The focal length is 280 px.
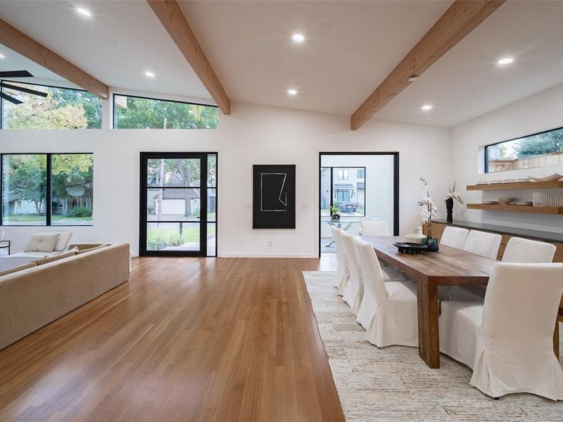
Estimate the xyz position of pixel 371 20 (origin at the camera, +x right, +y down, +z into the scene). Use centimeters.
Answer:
(89, -189, 278)

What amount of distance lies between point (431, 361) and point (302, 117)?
5.13 metres

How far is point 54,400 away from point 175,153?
16.9ft

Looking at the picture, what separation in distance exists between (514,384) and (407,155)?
503cm

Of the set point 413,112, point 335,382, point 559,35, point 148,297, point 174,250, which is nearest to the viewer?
point 335,382

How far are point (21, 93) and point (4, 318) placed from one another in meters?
6.45

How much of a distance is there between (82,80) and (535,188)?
7699 millimetres

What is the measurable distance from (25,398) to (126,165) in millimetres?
5237

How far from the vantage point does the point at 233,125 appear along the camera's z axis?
610cm

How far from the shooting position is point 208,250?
621 cm

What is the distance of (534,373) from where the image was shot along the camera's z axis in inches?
67.7

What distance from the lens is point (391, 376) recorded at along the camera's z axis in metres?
1.94

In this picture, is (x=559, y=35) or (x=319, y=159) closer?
(x=559, y=35)

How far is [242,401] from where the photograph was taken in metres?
1.74

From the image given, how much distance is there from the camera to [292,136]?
19.9ft

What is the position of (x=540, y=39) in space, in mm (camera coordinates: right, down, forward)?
(2479, -1650, 2661)

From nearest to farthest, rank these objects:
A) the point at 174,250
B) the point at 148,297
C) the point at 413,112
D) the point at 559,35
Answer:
1. the point at 559,35
2. the point at 148,297
3. the point at 413,112
4. the point at 174,250

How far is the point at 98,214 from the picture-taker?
6.22m

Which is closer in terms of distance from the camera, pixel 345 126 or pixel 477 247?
pixel 477 247

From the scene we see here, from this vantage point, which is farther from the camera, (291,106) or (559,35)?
(291,106)

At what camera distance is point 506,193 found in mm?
4514

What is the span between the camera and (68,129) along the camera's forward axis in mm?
6262

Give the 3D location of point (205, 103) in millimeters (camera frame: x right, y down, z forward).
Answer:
(-1671, -2356, 6211)
